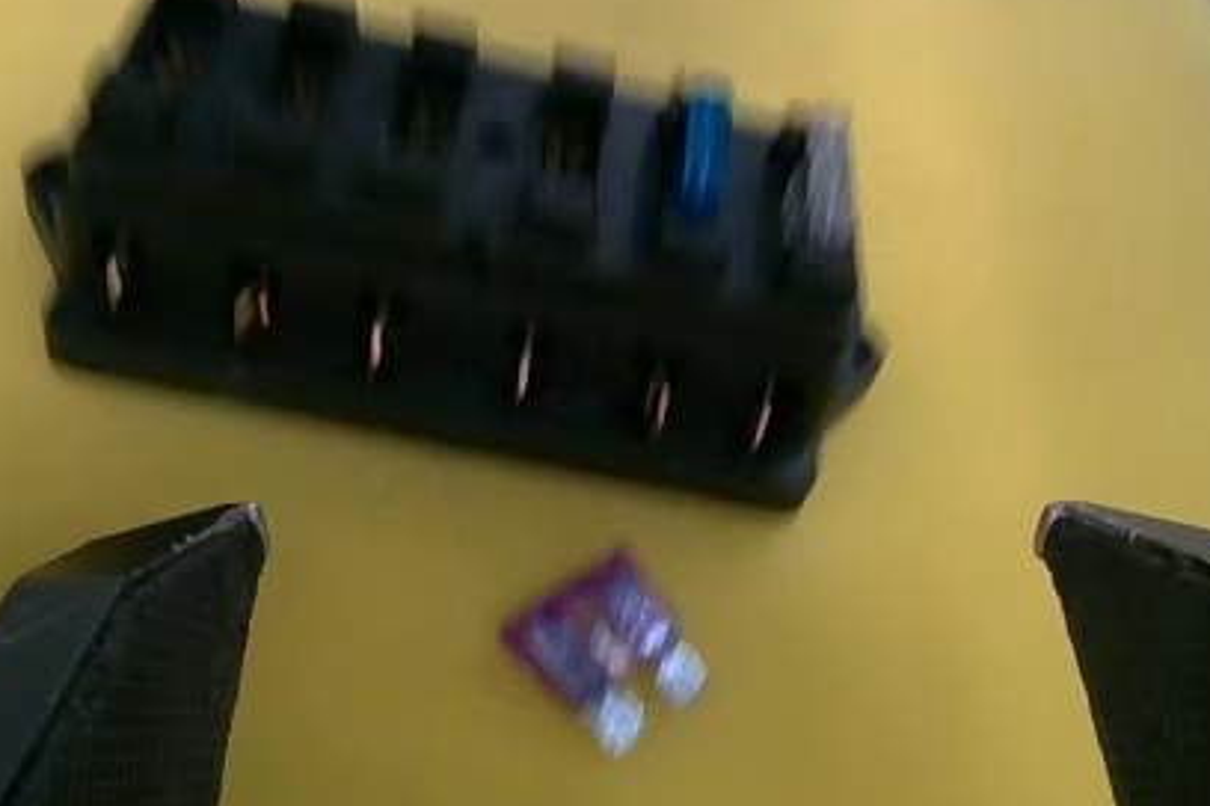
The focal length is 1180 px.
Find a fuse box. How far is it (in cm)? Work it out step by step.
Position in the image: (458, 235)
Edges: (61, 145), (862, 310)
Span in pixels = √((862 − 61)² + (310 − 145)²) = 818 px
Real span ≈ 8.9 cm
Distance from the camera = focal length × real span ÷ span in pixels = 1180 × 8.9 ÷ 818 = 12.8 cm
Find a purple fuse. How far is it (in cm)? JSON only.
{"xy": [597, 641], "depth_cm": 12.9}
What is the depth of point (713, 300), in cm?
13.0
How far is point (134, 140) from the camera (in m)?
0.124
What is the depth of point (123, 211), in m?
0.127
